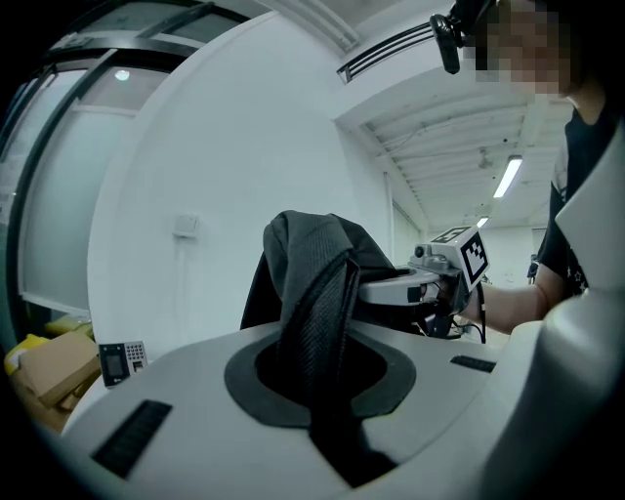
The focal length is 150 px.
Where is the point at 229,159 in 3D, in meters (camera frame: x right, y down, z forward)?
(-0.384, -0.408, 0.554)

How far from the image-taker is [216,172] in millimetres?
522

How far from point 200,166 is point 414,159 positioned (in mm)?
2450

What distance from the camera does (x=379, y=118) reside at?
3.871 feet

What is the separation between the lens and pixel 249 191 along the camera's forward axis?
62.7 centimetres

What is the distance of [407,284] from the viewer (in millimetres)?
165

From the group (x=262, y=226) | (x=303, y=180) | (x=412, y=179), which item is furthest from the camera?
(x=412, y=179)

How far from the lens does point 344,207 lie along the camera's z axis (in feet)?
3.648

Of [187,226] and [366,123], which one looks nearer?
[187,226]

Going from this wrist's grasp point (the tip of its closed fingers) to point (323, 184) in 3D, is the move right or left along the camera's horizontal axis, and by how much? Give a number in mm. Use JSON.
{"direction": "right", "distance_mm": 62}

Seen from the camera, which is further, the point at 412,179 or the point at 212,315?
the point at 412,179

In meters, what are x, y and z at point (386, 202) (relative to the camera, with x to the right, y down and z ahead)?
(0.967, -0.623, 1.798)

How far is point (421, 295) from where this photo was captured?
0.536ft

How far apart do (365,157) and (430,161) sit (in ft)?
3.763

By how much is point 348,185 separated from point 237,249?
3.289 feet

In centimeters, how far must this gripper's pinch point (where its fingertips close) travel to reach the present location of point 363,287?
8.8

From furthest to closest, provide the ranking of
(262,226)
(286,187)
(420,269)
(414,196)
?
(414,196) > (286,187) > (262,226) > (420,269)

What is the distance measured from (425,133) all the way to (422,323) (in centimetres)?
210.0

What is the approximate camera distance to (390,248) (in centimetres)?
173.9

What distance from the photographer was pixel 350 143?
1236 millimetres

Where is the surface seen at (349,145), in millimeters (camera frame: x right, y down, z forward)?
(341, -1004, 1222)

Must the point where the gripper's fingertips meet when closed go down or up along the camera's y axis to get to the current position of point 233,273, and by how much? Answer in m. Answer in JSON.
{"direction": "down", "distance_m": 0.051}

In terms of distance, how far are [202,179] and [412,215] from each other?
4031 mm

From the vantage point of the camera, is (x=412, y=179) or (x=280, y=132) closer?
(x=280, y=132)

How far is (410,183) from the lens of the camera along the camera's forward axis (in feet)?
7.433

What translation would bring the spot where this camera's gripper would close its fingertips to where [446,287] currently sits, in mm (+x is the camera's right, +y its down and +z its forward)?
(181, 1, 54)

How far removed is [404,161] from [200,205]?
8.045 feet
